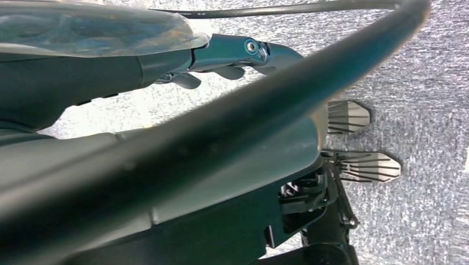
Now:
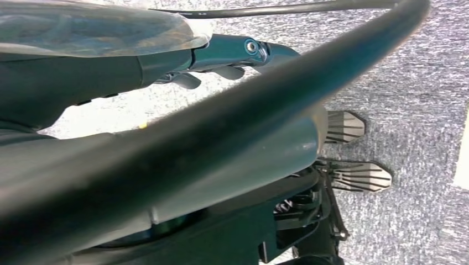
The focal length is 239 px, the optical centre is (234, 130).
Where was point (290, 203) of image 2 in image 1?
[296, 188]
